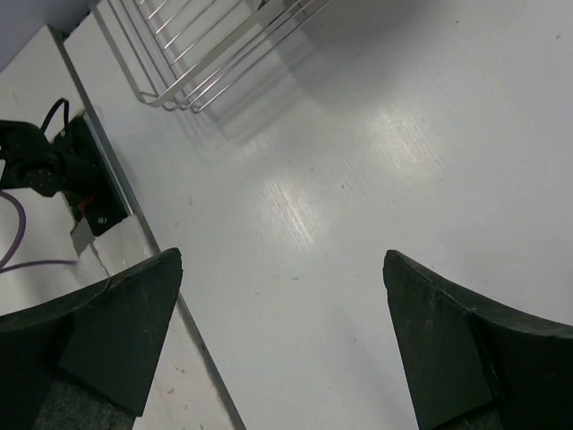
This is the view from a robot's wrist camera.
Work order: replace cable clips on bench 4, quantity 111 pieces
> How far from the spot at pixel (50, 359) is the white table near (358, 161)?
38.8 centimetres
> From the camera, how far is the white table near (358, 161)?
42.6 centimetres
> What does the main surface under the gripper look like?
It is a smooth, pale grey-white surface with a few small specks and scuffs.
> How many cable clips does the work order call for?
111 pieces
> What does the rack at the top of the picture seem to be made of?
It seems to be made of thin metal wire, possibly with a coating.
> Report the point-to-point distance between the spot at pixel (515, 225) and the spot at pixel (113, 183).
55.1 centimetres
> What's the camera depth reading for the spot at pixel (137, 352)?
10.9 centimetres
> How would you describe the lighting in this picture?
Rather dim, with soft reflections
